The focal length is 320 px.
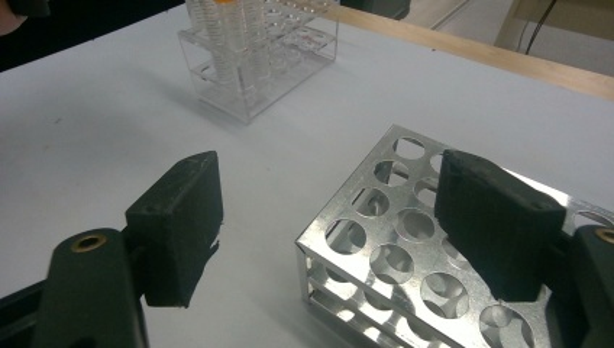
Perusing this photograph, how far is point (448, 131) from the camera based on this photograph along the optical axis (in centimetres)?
30.0

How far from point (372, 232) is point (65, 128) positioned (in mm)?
328

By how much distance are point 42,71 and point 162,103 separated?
0.18 metres

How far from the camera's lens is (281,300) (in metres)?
0.20

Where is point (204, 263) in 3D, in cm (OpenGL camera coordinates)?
(-2.8, -2.4, -8.5)

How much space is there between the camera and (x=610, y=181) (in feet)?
0.83

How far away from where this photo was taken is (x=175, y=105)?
336mm

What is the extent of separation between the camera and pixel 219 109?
0.33 metres

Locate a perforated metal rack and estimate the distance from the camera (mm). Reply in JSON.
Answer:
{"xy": [406, 253], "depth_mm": 136}

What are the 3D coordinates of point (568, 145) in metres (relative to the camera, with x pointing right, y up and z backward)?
(0.237, 0.025, -0.283)

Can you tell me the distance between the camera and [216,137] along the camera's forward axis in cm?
30.1

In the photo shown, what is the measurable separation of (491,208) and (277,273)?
0.16 metres

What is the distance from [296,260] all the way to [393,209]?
0.09 metres

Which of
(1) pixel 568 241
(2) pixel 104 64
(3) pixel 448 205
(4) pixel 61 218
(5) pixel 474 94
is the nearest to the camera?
(1) pixel 568 241

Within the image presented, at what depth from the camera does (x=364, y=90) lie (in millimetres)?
347

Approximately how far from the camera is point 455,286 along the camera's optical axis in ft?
0.42

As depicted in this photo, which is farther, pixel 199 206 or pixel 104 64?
pixel 104 64

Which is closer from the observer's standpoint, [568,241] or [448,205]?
[568,241]

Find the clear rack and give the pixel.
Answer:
(252, 58)
